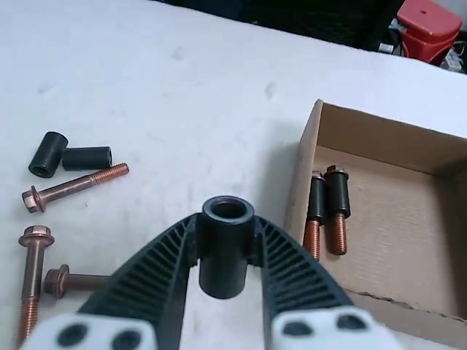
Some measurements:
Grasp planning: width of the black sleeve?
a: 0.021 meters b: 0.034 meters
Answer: a
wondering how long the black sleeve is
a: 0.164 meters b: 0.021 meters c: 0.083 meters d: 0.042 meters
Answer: d
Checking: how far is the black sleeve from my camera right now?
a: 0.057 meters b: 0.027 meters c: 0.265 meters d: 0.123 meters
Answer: d
